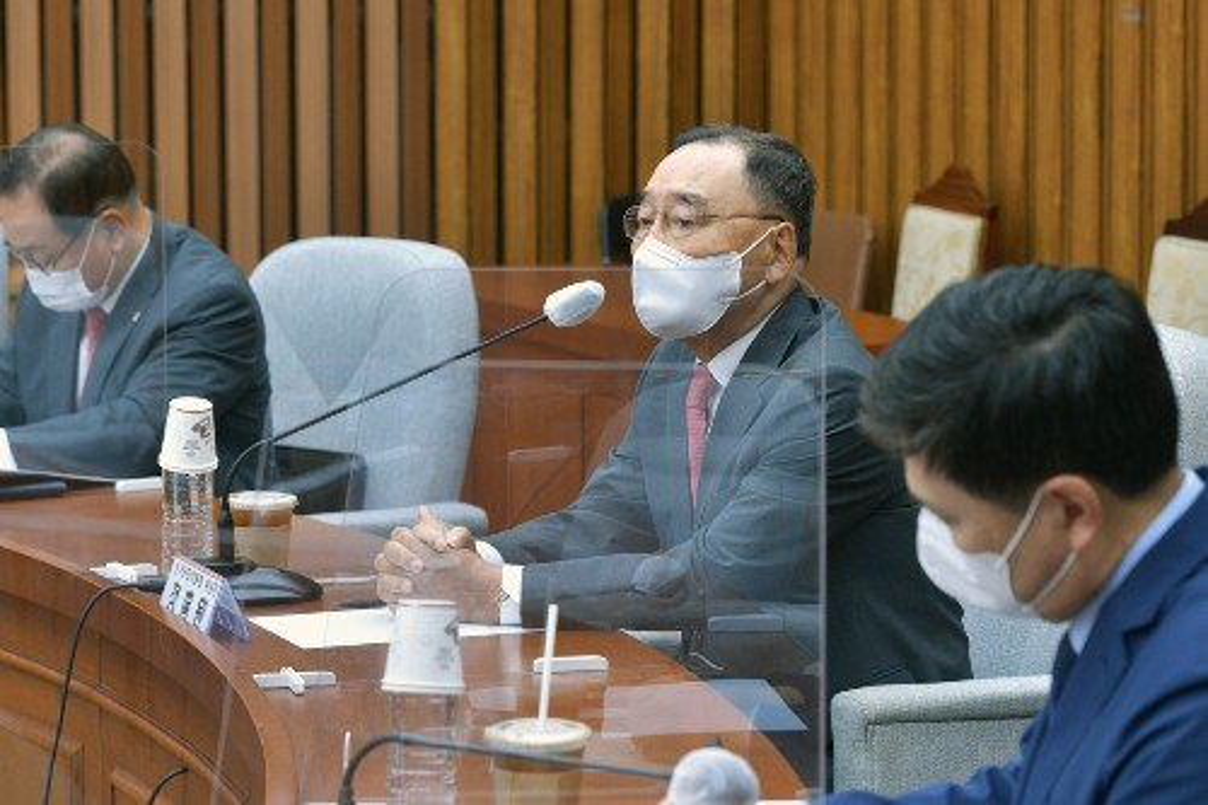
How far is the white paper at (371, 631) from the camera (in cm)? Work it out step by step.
Edge pixels: (251, 617), (524, 631)
Actual span across the view ≈ 33.9 cm
Apparent span = √((524 - 251)² + (631 - 617)²) = 273 px
Focal length ≈ 4630 px
Distance = focal length · actual span / apparent span = 4630 · 33.9 / 273 = 574.9 cm
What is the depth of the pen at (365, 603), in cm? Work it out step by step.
Edge pixels: (338, 606), (384, 602)
Actual span across the view ≈ 5.8 cm
Apparent span = √((384 - 338)² + (606 - 602)²) = 46 px
Distance = focal length · actual span / apparent span = 4630 · 5.8 / 46 = 583.8 cm
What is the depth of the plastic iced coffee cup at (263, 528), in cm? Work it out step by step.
Edge pixels: (264, 490), (264, 566)
Actual span across the view ≈ 11.4 cm
Apparent span = 566 - 490 = 76 px
Distance = focal length · actual span / apparent span = 4630 · 11.4 / 76 = 694.5 cm
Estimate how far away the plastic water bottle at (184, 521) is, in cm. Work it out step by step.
Edge pixels: (166, 470), (166, 573)
Actual span across the view ≈ 16.0 cm
Apparent span = 573 - 470 = 103 px
Distance = focal length · actual span / apparent span = 4630 · 16.0 / 103 = 719.2 cm
